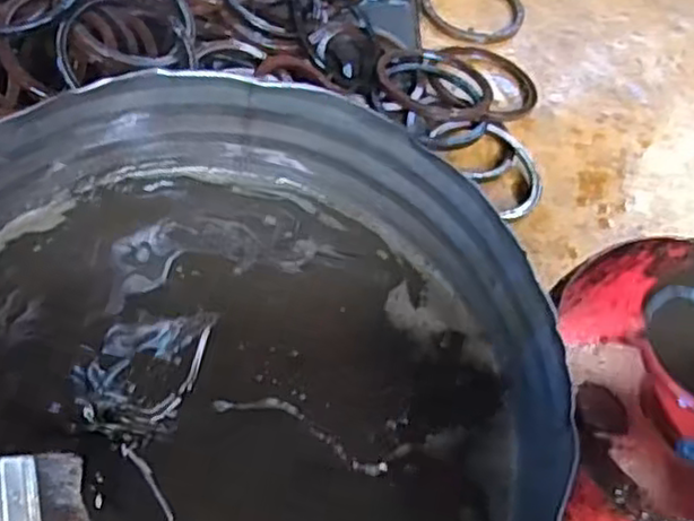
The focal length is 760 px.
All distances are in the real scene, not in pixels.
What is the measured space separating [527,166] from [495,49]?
32.0 cm

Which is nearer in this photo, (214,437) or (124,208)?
(214,437)

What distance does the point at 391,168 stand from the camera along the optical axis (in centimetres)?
74.1

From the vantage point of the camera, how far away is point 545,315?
639 millimetres

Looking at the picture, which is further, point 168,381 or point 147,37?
point 147,37

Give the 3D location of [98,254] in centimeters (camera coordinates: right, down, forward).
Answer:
(-25.1, -0.6, 74.1)

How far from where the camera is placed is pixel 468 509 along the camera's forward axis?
65.1 centimetres

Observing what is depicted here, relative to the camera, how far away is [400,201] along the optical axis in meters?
0.761

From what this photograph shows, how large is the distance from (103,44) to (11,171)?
0.400 meters

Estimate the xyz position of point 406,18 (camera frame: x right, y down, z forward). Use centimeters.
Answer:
(10.5, -44.2, 141.8)

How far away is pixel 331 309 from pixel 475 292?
0.443 feet

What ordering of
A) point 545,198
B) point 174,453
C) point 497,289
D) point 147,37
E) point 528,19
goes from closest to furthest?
point 174,453, point 497,289, point 147,37, point 545,198, point 528,19

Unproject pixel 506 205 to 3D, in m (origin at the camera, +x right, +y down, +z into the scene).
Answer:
(0.238, -0.084, 1.195)

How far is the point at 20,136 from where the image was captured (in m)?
0.678

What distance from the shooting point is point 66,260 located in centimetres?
73.1

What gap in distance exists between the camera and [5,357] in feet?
2.061

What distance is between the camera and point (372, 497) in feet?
2.097

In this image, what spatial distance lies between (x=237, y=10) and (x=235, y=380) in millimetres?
719

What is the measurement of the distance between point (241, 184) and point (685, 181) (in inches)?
31.14

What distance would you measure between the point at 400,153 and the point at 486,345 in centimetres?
20.0

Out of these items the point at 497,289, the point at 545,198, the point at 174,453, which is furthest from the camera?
the point at 545,198

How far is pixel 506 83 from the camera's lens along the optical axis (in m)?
1.352

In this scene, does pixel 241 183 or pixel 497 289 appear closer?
pixel 497 289
